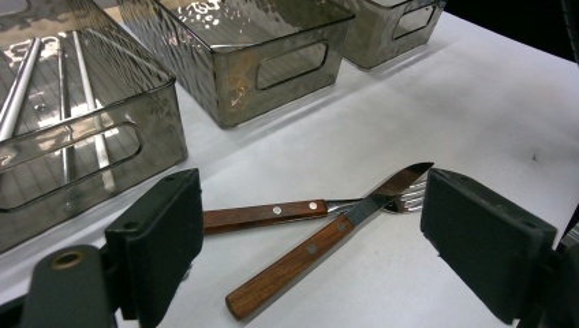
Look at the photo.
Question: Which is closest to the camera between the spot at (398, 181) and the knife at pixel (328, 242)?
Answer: The knife at pixel (328, 242).

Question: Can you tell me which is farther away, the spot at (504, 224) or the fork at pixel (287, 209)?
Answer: The fork at pixel (287, 209).

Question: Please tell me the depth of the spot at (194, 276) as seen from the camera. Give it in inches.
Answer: ~7.3 inches.

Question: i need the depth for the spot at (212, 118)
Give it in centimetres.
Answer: ~27.6 centimetres.

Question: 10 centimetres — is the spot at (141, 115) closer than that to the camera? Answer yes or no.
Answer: No.

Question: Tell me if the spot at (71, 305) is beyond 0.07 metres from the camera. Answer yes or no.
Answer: No.

